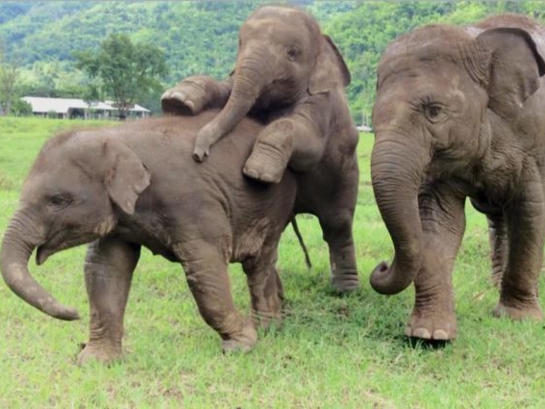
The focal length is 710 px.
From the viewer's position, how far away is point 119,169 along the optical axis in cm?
383

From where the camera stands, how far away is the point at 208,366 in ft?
13.5

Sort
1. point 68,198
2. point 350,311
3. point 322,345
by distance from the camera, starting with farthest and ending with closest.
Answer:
point 350,311, point 322,345, point 68,198

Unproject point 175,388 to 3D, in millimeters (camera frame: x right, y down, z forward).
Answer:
(-523, 990, 3871)

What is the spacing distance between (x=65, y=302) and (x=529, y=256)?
3.47 metres

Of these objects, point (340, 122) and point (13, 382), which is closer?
point (13, 382)

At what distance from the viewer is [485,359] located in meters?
4.30

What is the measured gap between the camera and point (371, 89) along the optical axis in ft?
194

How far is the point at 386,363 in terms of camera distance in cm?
426

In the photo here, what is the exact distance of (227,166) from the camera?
4320 mm

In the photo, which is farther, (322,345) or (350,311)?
(350,311)

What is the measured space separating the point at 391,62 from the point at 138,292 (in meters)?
2.89

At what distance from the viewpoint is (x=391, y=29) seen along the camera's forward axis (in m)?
72.5

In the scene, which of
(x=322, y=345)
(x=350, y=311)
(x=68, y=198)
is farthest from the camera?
(x=350, y=311)

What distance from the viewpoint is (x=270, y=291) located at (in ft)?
16.4

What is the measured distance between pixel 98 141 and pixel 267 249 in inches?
58.5

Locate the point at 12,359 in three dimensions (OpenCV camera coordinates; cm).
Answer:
(-153, 91, 427)

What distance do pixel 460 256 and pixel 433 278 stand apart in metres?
3.02

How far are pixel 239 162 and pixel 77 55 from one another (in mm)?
47564

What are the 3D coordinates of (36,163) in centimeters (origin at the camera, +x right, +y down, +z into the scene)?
(-125, -22, 381)

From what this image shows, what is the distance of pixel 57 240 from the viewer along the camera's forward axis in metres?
3.78

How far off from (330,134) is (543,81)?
5.08ft

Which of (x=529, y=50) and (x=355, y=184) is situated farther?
(x=355, y=184)
